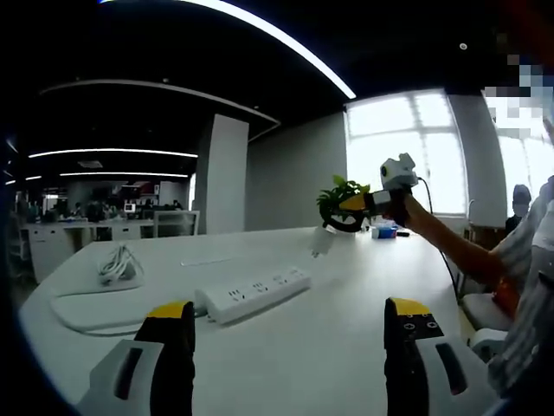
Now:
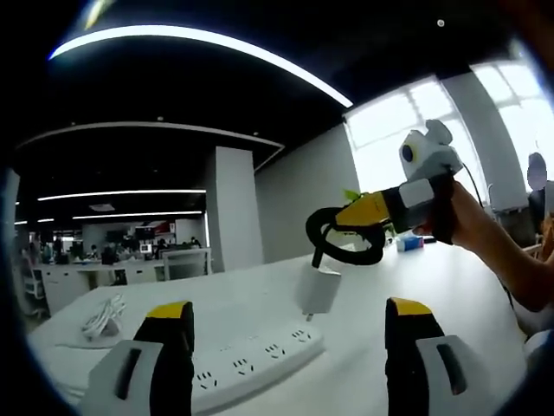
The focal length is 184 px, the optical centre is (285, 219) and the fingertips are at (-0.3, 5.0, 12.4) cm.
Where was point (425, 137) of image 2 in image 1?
[396, 164]
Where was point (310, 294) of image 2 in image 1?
[317, 242]
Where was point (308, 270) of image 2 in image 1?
[319, 229]
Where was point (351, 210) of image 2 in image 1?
[348, 201]
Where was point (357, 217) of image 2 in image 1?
[350, 205]
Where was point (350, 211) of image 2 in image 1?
[347, 201]
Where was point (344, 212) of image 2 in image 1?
[344, 202]
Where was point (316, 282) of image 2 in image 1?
[322, 236]
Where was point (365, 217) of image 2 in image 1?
[355, 206]
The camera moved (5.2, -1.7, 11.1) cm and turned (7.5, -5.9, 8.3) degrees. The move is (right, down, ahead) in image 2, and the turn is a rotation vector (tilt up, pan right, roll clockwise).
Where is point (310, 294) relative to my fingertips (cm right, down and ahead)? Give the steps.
In image 1: (317, 242)
Lens distortion: too large to triangulate
Depth by eye ~ 16.8 cm
Right of the camera ~ 2.4 cm
Down from the camera ~ 7.3 cm
From the fingertips = (right, down, depth) - fingertips = (2.4, 7.3, 16.8) - (-0.3, 5.0, 12.4) = (2.7, 2.3, 4.4) cm
Would closing now pinch that exact spot? no
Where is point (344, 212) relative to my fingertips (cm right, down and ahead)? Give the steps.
In image 1: (344, 202)
Lens distortion: too large to triangulate
Depth by eye ~ 16.0 cm
Right of the camera ~ 5.3 cm
Down from the camera ~ -0.6 cm
From the fingertips = (right, down, depth) - fingertips = (5.3, -0.6, 16.0) - (-0.3, 5.0, 12.4) = (5.6, -5.6, 3.6) cm
Would closing now pinch that exact spot? no
